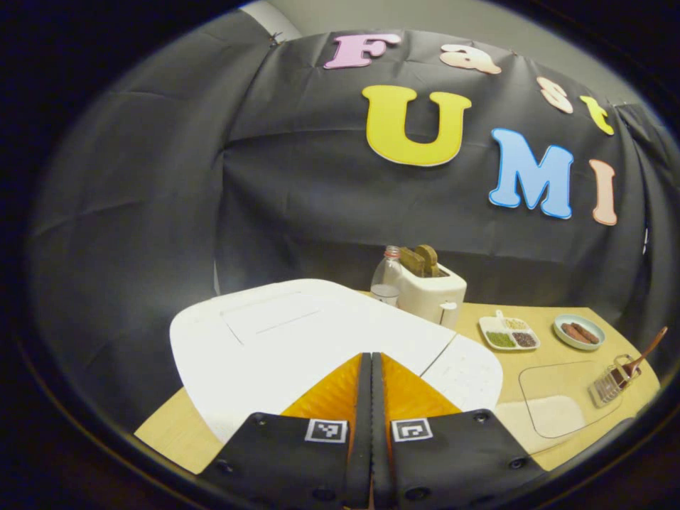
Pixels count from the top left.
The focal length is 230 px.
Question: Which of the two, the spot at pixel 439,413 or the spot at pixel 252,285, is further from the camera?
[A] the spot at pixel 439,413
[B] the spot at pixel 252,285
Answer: [B]

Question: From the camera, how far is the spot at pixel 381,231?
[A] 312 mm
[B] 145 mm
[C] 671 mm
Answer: [C]

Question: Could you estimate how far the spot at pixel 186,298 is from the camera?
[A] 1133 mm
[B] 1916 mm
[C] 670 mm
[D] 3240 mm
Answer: [C]

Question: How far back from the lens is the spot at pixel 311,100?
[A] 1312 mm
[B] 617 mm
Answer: [B]

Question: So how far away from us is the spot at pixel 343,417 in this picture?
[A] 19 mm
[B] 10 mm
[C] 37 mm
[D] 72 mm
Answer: [D]

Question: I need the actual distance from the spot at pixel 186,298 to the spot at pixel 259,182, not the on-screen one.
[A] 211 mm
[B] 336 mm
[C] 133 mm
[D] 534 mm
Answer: [D]

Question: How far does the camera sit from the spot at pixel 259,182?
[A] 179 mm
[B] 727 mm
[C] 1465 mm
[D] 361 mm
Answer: [B]

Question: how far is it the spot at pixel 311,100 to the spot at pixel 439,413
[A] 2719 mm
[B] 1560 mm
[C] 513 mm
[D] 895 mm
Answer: [D]

